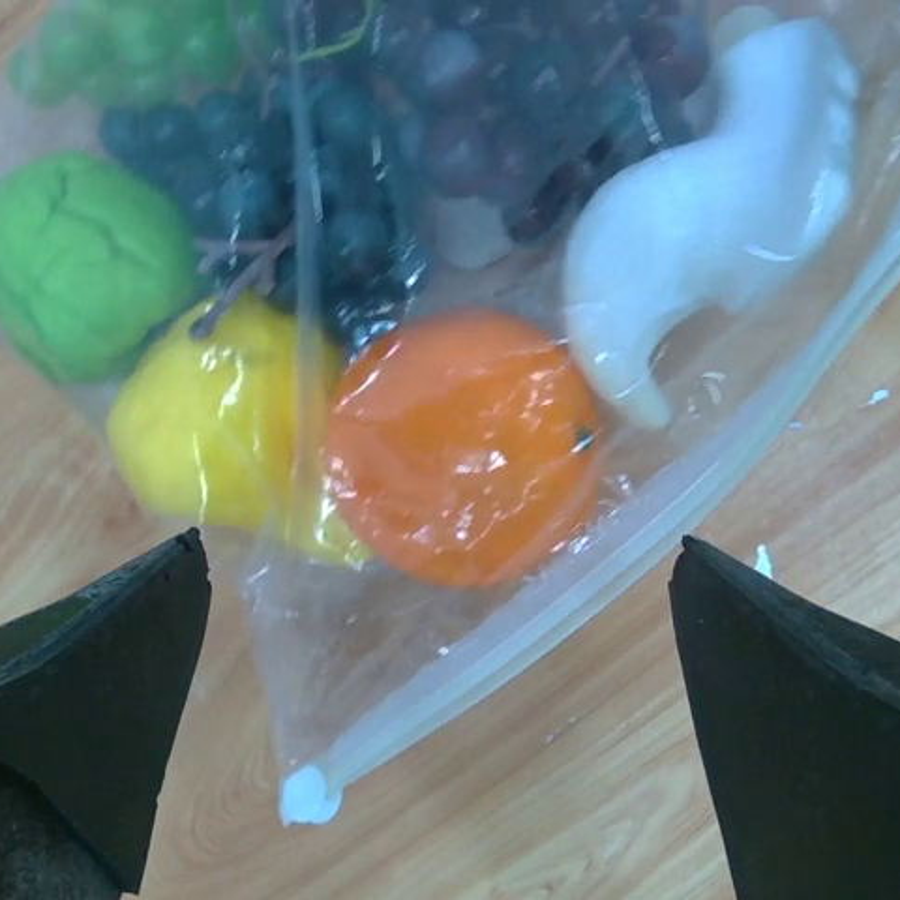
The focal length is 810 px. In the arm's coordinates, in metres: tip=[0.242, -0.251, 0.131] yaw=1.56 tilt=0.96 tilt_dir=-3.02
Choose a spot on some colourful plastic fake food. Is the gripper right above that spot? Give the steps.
Colourful plastic fake food: pixel (464, 422)
Spot straight below the gripper: (477, 541)
Error right in the image ≈ -0.002 m
Error up in the image ≈ 0.029 m
Image right, in the arm's axes = (cos(yaw), sin(yaw)) = (cos(1.56), sin(1.56)) = (0.011, 1.000)
Image up, in the arm's axes = (-sin(yaw), cos(yaw)) = (-1.000, 0.011)
Move = error right × image right + error up × image up = -0.002 × (0.011, 1.000) + 0.029 × (-1.000, 0.011) = (-0.029, -0.002) m
Goal = tip + move = (0.242, -0.251) + (-0.029, -0.002) = (0.213, -0.253) m
Distance to move = √((-0.029)² + (-0.002)²) = 0.029 m
Lined up (within 0.02 m)? 0.029 ≥ 0.02, so no
